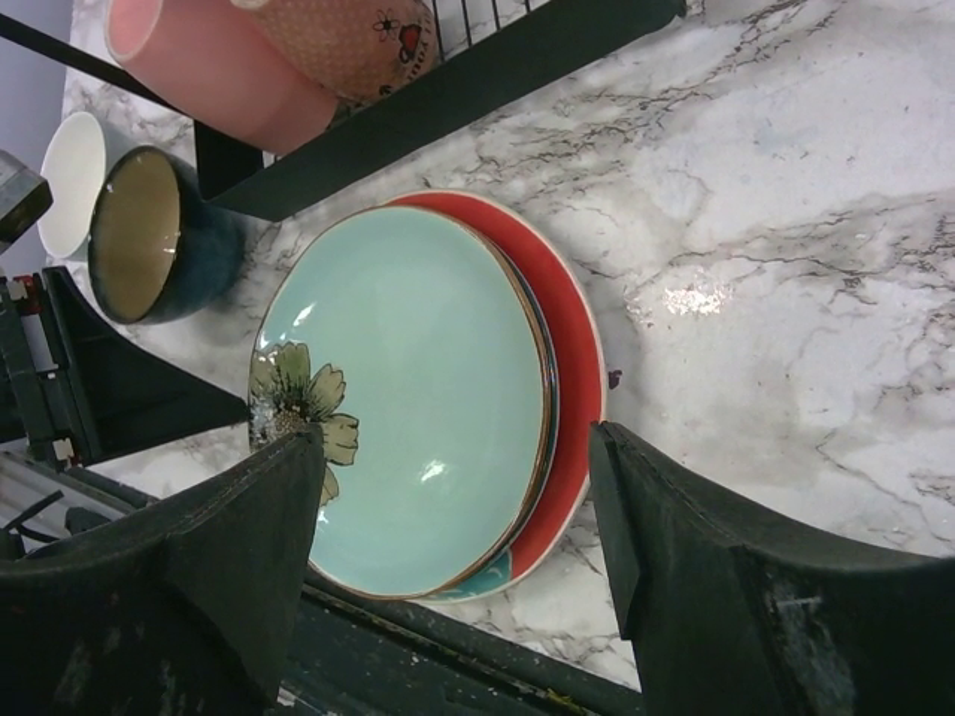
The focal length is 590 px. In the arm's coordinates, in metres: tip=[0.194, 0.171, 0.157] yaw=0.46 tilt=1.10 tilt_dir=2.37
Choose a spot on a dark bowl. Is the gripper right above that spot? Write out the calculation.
Dark bowl: pixel (194, 242)
Going straight down, the gripper lands at: (646, 434)
Gap right in the picture: about -0.269 m
Gap up in the picture: about 0.129 m
Picture right, in the arm's axes = (cos(yaw), sin(yaw)) = (cos(0.46), sin(0.46)) = (0.896, 0.444)
Picture up, in the arm's axes = (-sin(yaw), cos(yaw)) = (-0.444, 0.896)
Move = gap right * picture right + gap up * picture up = -0.269 * (0.896, 0.444) + 0.129 * (-0.444, 0.896) = (-0.298, -0.004) m
New position = tip + move = (0.194, 0.171) + (-0.298, -0.004) = (-0.104, 0.167) m
Length of the move = sqrt((-0.298)^2 + (-0.004)^2) = 0.298 m
Lined up (within 0.02 m)? 0.298 >= 0.02, so no
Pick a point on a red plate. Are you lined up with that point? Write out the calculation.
Red plate: pixel (582, 379)
Going straight down, the gripper lands at: (646, 434)
Gap right in the picture: about -0.017 m
Gap up in the picture: about 0.024 m
Picture right, in the arm's axes = (cos(yaw), sin(yaw)) = (cos(0.46), sin(0.46)) = (0.896, 0.444)
Picture up, in the arm's axes = (-sin(yaw), cos(yaw)) = (-0.444, 0.896)
Move = gap right * picture right + gap up * picture up = -0.017 * (0.896, 0.444) + 0.024 * (-0.444, 0.896) = (-0.026, 0.014) m
New position = tip + move = (0.194, 0.171) + (-0.026, 0.014) = (0.168, 0.185) m
Length of the move = sqrt((-0.026)^2 + 0.014^2) = 0.030 m
Lined up (within 0.02 m)? 0.030 >= 0.02, so no
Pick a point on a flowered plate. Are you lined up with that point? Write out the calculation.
Flowered plate: pixel (399, 339)
Going straight down, the gripper lands at: (646, 434)
Gap right in the picture: about -0.119 m
Gap up in the picture: about 0.052 m
Picture right, in the arm's axes = (cos(yaw), sin(yaw)) = (cos(0.46), sin(0.46)) = (0.896, 0.444)
Picture up, in the arm's axes = (-sin(yaw), cos(yaw)) = (-0.444, 0.896)
Move = gap right * picture right + gap up * picture up = -0.119 * (0.896, 0.444) + 0.052 * (-0.444, 0.896) = (-0.130, -0.006) m
New position = tip + move = (0.194, 0.171) + (-0.130, -0.006) = (0.064, 0.165) m
Length of the move = sqrt((-0.130)^2 + (-0.006)^2) = 0.130 m
Lined up (within 0.02 m)? 0.130 >= 0.02, so no
